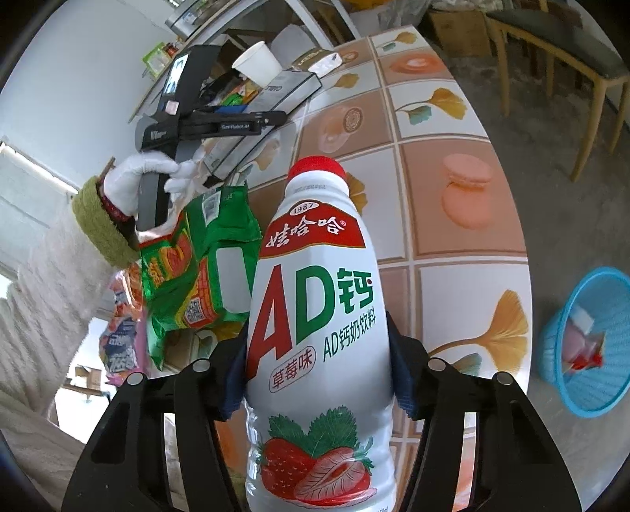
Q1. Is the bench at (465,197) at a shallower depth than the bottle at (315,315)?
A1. nope

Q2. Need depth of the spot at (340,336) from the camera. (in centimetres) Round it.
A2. 8 centimetres

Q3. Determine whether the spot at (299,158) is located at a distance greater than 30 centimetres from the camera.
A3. nope

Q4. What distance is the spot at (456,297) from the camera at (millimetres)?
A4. 111 millimetres

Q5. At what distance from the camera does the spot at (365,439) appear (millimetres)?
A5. 64 millimetres

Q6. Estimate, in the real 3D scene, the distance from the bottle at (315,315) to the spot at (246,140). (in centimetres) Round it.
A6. 26 centimetres

